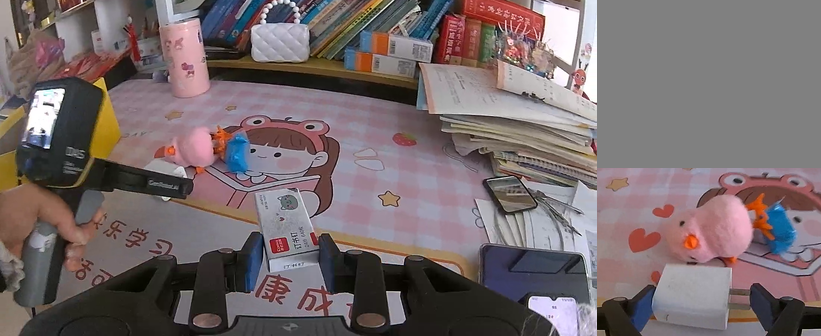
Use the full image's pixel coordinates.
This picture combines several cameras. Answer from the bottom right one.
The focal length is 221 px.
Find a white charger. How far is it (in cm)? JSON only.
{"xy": [693, 299], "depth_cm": 12.9}
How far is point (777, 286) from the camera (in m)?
0.180
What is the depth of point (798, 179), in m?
0.307
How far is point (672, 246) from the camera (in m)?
0.178
